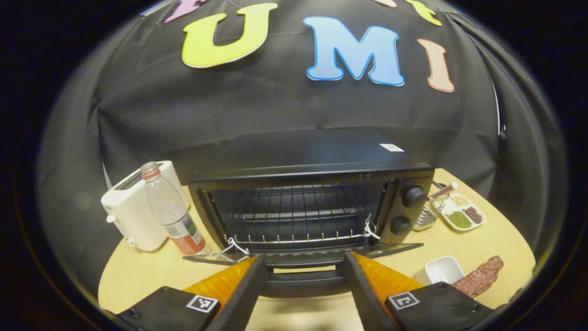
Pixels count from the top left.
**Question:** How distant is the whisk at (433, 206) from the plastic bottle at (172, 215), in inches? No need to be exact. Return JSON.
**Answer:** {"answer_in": 19}

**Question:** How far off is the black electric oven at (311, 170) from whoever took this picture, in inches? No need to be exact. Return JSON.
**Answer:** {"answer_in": 8}

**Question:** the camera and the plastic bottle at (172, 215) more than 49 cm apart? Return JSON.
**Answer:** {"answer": false}

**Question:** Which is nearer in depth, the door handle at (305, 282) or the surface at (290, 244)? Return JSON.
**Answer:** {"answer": "door handle at (305, 282)"}

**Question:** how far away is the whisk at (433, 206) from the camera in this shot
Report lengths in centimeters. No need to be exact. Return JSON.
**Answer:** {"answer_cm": 27}

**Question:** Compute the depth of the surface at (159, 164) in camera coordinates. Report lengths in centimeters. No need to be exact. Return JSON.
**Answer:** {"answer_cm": 39}

